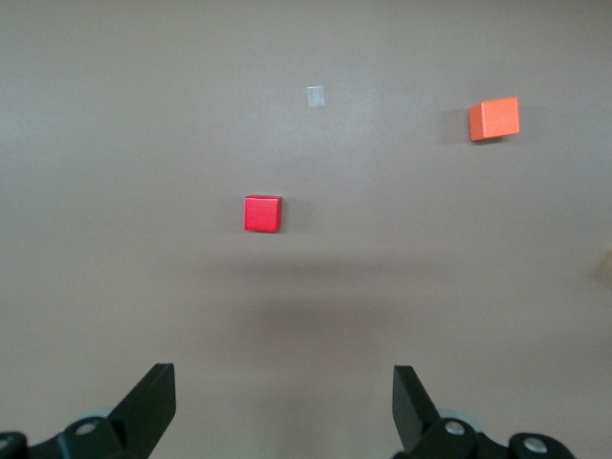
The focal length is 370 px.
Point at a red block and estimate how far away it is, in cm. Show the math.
Position in the image: (262, 209)
Edges: (262, 231), (263, 195)
Span in the image = sqrt((263 - 262)^2 + (231 - 195)^2) = 36 px
Actual span ≈ 5.3 cm
Depth = focal length * actual span / span in the image = 370 * 5.3 / 36 = 54.5 cm
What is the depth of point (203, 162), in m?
0.578
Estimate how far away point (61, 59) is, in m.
0.560
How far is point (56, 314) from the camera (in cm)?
62.9
